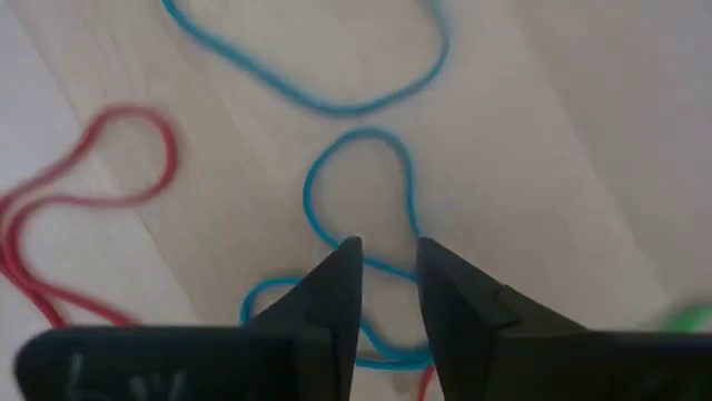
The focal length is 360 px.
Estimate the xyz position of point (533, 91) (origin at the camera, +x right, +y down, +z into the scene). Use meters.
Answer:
(0.057, -0.034, 0.115)

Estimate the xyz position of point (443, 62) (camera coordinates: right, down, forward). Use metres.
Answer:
(0.029, -0.043, 0.115)

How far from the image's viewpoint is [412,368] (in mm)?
122

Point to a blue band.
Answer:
(358, 195)

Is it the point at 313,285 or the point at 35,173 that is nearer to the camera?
the point at 313,285

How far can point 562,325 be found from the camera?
0.193ft

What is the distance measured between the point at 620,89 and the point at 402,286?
0.09 m

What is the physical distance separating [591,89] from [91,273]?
178mm

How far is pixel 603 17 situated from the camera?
112 millimetres

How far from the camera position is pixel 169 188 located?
0.12 m

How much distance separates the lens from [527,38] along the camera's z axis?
0.11m

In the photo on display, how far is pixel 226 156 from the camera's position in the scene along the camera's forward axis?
0.12 metres

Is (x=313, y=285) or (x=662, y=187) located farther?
(x=662, y=187)

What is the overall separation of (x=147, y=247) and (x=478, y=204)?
0.11 meters

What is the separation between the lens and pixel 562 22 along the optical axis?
11.3 cm

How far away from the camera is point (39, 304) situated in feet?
0.41

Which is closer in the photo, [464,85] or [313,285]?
[313,285]

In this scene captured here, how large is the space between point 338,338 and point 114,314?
10.7cm
